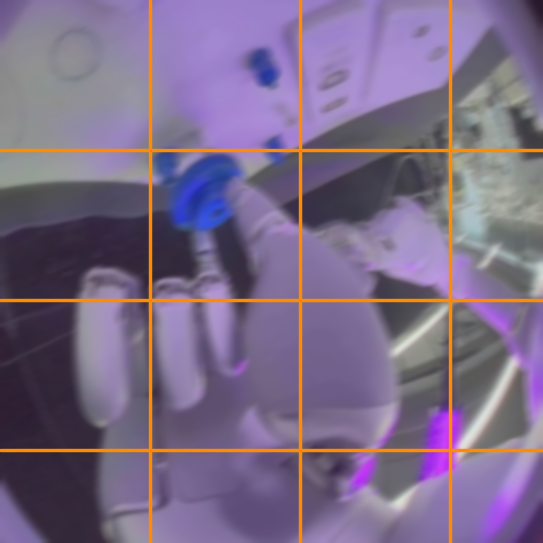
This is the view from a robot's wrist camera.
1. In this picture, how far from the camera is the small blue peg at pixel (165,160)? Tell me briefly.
Somewhere near 11.9cm.
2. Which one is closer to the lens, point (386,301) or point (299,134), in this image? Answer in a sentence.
That would be point (299,134).
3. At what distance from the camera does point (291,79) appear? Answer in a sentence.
The depth is 10.7cm.
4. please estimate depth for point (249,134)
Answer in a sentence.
It's about 16.2cm away.
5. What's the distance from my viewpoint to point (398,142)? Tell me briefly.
Maybe 37.4cm.
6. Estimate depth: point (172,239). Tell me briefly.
Maybe 68.4cm.
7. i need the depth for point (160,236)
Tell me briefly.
63.8cm, roughly.
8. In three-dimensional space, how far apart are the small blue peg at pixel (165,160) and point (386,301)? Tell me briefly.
Roughly 133.5cm in a straight line.
